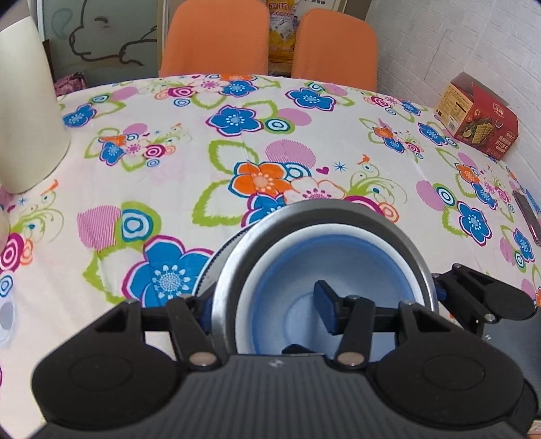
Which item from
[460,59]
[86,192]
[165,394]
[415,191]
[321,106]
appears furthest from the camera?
[460,59]

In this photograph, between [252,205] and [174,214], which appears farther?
[252,205]

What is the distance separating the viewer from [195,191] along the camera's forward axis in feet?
0.80

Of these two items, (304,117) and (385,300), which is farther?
(304,117)

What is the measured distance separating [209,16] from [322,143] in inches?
27.80

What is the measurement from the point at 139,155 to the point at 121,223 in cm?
10.0

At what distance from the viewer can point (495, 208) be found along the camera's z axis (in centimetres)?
35.4

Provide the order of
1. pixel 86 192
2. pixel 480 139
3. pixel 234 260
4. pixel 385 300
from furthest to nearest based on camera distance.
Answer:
pixel 480 139, pixel 86 192, pixel 385 300, pixel 234 260

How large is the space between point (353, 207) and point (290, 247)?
1.91 inches

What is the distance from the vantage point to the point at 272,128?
33.3 centimetres

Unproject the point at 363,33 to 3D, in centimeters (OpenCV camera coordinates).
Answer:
(33.6, -77.0, 75.4)

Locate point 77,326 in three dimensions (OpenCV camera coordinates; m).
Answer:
(-0.163, 0.082, 0.141)

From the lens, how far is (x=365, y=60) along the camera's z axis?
82.4cm

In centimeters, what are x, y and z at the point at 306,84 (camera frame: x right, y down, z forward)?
(5.4, -28.2, 45.1)

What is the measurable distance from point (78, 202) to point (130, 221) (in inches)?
3.06

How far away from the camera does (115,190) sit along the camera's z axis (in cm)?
22.3

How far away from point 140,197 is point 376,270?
0.22 meters

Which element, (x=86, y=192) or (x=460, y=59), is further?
(x=460, y=59)

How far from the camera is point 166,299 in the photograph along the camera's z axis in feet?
0.58

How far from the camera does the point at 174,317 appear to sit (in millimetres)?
80

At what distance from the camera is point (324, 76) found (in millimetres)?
841

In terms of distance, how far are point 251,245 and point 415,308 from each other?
82 mm

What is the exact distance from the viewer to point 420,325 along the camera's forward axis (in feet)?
0.28
